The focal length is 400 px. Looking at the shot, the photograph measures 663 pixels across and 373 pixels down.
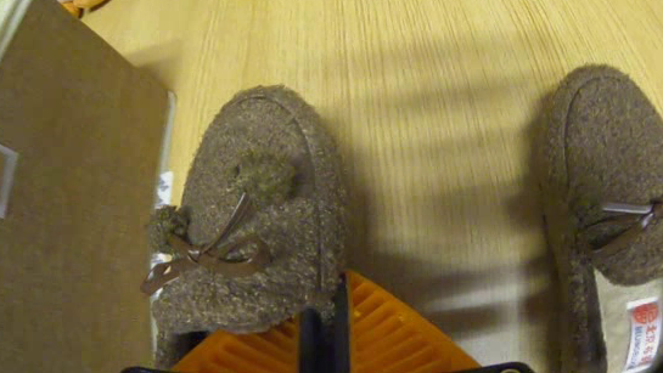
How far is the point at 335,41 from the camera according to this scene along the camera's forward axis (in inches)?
11.61

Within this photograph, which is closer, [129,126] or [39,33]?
[39,33]

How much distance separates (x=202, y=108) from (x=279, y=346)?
0.257m

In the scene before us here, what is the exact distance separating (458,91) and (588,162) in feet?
0.387

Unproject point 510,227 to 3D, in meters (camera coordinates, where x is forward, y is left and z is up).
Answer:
(0.226, -0.107, -0.033)

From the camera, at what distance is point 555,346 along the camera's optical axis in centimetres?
19.7

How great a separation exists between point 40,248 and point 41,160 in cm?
5.6

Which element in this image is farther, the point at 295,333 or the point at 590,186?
the point at 590,186

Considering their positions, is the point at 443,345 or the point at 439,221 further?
the point at 439,221

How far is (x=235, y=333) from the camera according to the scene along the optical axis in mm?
111

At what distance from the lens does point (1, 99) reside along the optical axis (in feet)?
0.495

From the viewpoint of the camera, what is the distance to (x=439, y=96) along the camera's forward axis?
10.22 inches

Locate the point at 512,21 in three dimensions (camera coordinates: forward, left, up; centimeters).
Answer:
(25.2, -13.7, 13.5)

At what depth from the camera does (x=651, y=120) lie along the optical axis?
15.6 cm

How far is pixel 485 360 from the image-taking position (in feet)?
0.689

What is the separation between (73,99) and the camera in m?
0.207

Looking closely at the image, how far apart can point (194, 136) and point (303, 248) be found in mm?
212

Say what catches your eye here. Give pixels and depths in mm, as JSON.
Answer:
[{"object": "wooden table", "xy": [438, 13], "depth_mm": 273}, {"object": "storage box", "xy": [24, 196], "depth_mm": 168}]
